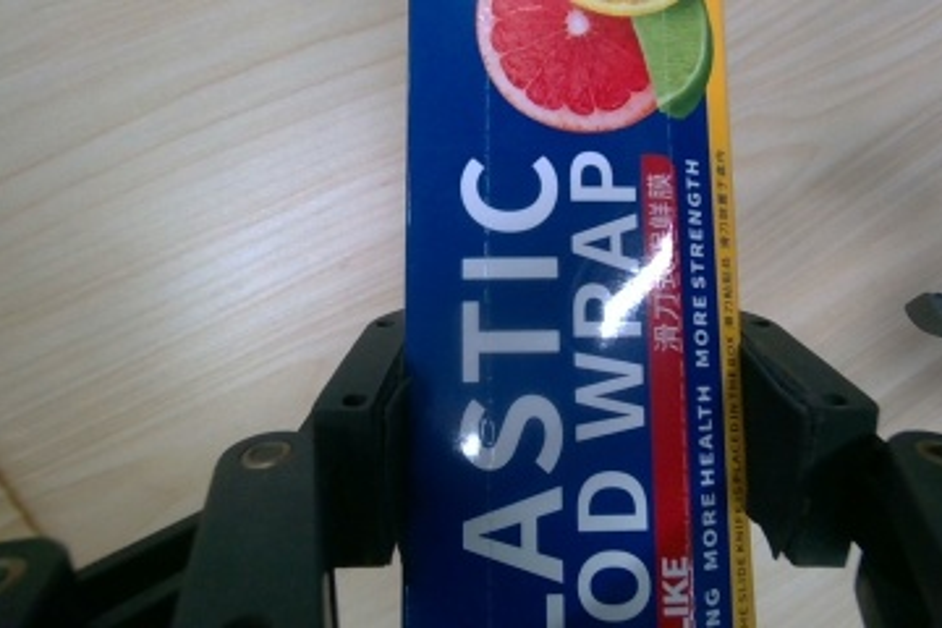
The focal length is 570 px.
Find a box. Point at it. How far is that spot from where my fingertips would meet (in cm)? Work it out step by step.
Where the fingertips would meet: at (558, 352), depth ≈ 11.4 cm
Box: at (576, 524), depth ≈ 8.2 cm
Forward = object depth - fingertip depth = 8.2 - 11.4 = -3.2 cm
Right of the fingertips ≈ 0.0 cm
Down from the fingertips ≈ 2.3 cm
Distance = sqrt(forward^2 + right^2 + down^2) = sqrt((-3.2)^2 + 0.0^2 + 2.3^2) = 3.9 cm
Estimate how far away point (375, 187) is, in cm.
22.8
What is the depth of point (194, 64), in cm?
21.0
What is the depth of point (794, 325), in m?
0.278
